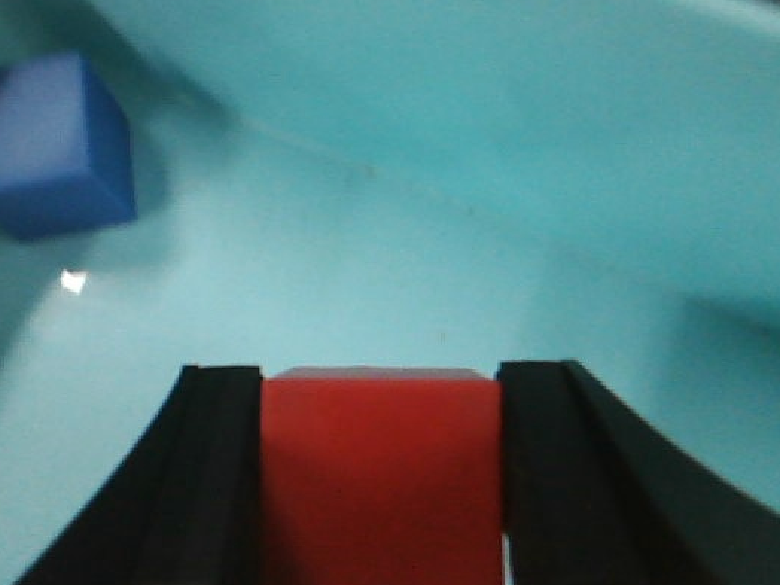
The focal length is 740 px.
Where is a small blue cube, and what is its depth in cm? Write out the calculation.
Location: (43, 152)
Edges: (24, 62), (54, 234)
Size in the image = sqrt((54 - 24)^2 + (234 - 62)^2) = 175 px
Real size: about 4.9 cm
Distance from the camera = focal length * real size / size in the image = 740 * 4.9 / 175 = 20.7 cm
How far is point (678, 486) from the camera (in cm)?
7.4
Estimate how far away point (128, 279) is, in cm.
22.0
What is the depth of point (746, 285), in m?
0.20
